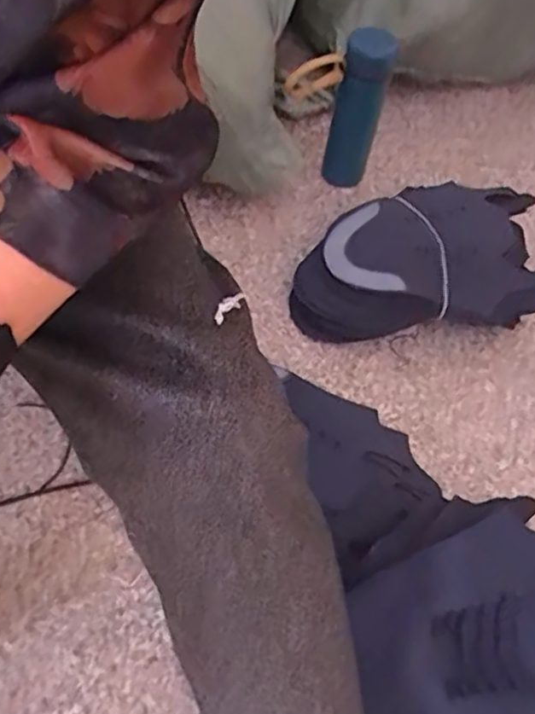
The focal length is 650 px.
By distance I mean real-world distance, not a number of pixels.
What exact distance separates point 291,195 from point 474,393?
37.6cm

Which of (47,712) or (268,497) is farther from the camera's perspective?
(47,712)

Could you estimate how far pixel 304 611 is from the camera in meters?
0.380

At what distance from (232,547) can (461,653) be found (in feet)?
0.906

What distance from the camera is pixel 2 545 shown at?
627 mm

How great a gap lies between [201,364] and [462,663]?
354mm

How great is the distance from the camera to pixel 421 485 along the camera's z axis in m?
0.684

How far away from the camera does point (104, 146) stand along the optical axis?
0.303 m

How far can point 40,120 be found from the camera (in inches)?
11.54

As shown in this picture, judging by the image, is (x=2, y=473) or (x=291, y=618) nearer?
(x=291, y=618)

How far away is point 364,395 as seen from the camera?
2.482ft

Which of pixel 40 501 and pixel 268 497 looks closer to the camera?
pixel 268 497

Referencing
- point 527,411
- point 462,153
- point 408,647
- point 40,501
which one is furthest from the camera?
point 462,153

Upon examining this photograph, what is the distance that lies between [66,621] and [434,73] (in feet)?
2.901

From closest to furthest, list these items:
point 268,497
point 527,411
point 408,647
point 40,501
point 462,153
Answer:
point 268,497 < point 408,647 < point 40,501 < point 527,411 < point 462,153

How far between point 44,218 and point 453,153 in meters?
0.800

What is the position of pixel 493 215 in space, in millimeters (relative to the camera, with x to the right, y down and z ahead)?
(268, -168, 781)

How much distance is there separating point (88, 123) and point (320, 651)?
12.63 inches

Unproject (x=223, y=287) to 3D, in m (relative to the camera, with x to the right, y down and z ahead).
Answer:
(-0.029, -0.045, 0.420)

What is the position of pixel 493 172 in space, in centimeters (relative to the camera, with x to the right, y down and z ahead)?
(32.9, -26.8, 95.7)

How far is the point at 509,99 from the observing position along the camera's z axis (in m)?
1.048

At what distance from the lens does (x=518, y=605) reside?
21.36 inches

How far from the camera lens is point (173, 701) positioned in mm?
563
